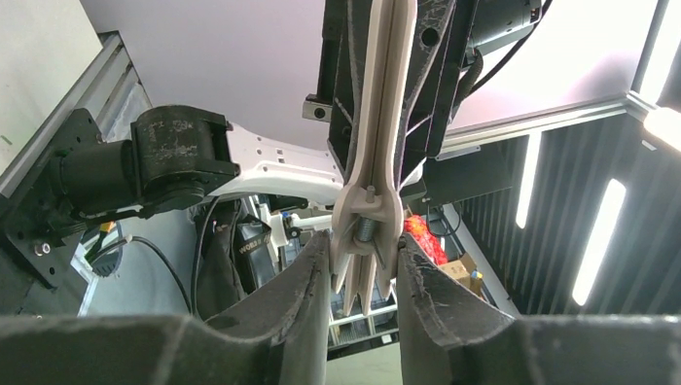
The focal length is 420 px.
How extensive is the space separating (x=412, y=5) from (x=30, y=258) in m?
0.35

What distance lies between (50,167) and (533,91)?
766mm

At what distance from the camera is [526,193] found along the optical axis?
139.70 inches

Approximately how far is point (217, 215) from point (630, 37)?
84.4 centimetres

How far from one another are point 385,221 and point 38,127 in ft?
1.28

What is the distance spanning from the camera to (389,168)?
5.01 inches

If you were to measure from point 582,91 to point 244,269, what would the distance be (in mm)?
744

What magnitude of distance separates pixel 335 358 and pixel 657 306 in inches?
117.15

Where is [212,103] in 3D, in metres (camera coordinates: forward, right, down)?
(0.709, -0.211, -0.148)

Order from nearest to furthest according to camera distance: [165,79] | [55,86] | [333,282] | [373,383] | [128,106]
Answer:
[333,282] → [55,86] → [128,106] → [165,79] → [373,383]

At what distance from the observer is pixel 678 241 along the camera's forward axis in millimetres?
2116

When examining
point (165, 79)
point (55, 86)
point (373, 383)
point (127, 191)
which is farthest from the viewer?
point (373, 383)

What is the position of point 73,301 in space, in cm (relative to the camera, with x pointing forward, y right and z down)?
(37.4, -22.9, 9.4)

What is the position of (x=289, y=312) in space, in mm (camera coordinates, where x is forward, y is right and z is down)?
(80, -10, 23)

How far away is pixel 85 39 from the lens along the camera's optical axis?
51.9cm

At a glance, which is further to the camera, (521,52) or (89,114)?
(521,52)

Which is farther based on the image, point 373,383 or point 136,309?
point 373,383

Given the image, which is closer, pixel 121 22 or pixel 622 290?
pixel 121 22

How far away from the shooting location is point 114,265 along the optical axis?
0.46 metres

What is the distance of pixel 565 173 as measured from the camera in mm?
2979

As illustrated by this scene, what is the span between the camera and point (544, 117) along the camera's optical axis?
2.692 feet

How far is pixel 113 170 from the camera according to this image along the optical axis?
374mm

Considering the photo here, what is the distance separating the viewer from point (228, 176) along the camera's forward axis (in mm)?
387
